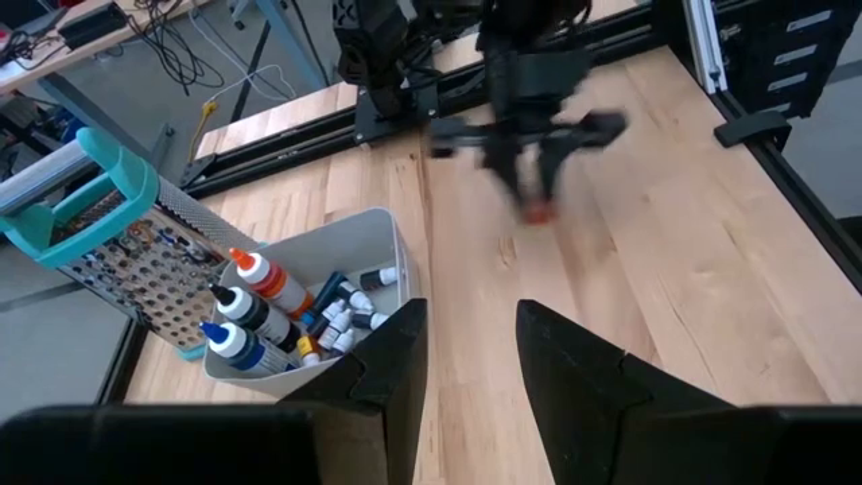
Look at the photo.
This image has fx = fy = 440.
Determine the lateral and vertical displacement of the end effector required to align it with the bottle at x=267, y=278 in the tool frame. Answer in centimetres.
17 cm left; 12 cm down.
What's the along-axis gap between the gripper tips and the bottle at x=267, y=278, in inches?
11 in.
